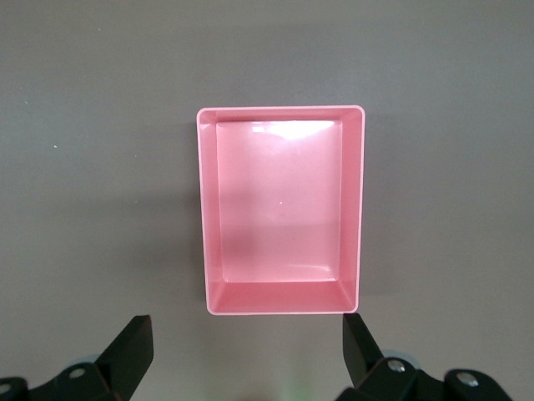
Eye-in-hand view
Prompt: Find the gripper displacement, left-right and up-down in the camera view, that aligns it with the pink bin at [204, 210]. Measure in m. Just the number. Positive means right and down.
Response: [-0.084, -0.008]

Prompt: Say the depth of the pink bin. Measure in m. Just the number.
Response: 0.495

